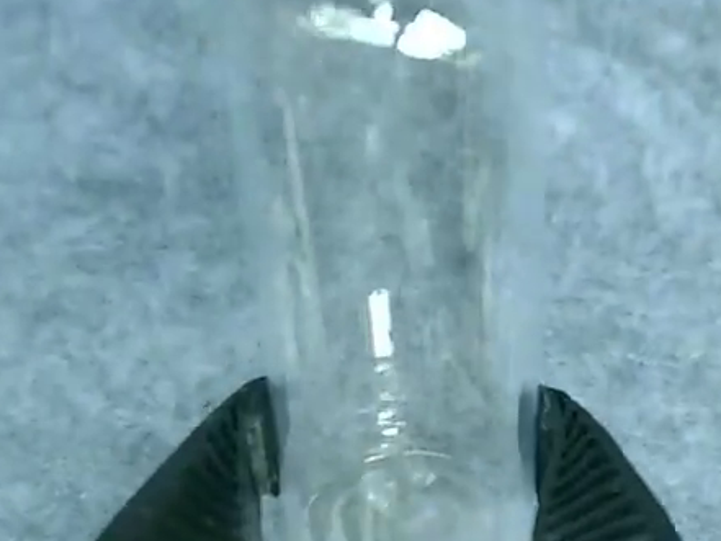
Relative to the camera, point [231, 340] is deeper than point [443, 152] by 21 mm.
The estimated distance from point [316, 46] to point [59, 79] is 39 mm.
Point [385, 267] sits 122 mm from the camera.
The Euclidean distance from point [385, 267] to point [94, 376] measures 59 mm.
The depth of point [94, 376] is 140 mm.
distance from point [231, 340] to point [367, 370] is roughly 26 mm
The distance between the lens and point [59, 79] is 116 mm.
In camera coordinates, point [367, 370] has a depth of 123 mm.
